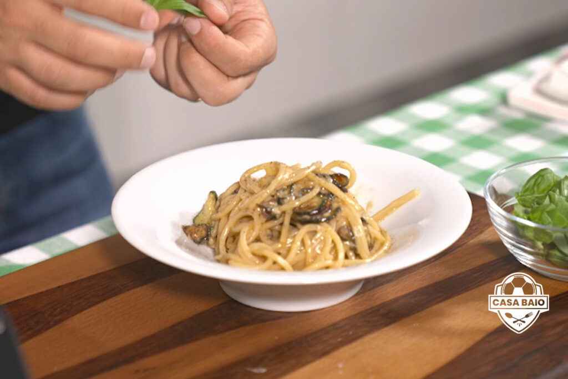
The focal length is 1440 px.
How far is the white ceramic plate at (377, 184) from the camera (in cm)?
93.9
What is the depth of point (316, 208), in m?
0.923
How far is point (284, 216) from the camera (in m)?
0.926
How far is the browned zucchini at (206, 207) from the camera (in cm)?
95.7
